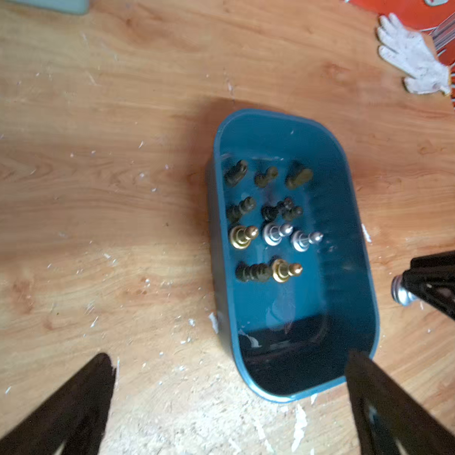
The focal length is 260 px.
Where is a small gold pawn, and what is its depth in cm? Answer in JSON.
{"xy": [241, 234], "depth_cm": 27.5}
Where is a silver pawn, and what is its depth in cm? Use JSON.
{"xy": [302, 240], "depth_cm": 30.7}
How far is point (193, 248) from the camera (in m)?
0.267
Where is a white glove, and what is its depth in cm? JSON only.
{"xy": [406, 52], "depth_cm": 53.0}
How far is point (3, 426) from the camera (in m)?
0.183
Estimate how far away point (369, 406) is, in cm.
8.1
